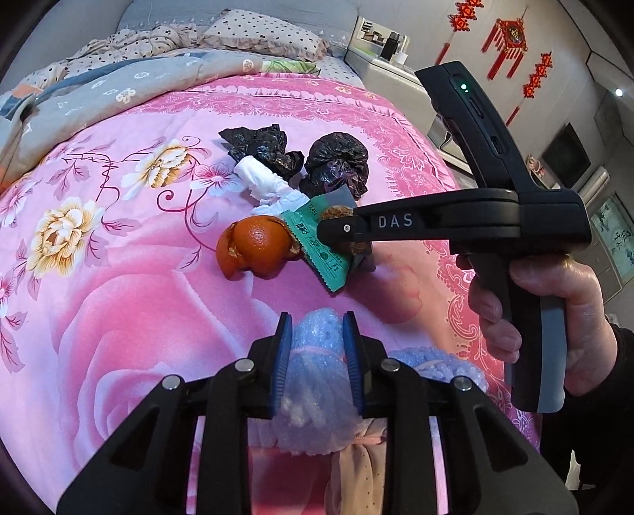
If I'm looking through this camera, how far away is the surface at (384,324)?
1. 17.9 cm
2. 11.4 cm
1

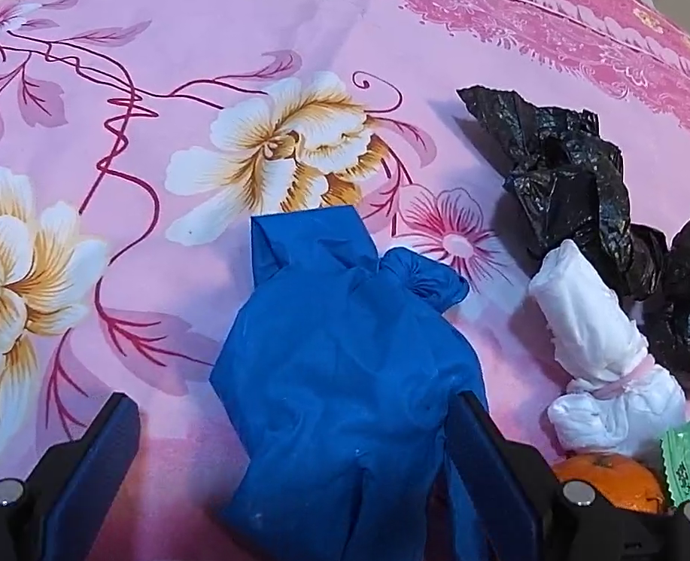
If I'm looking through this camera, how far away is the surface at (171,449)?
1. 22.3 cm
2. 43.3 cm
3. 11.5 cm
3

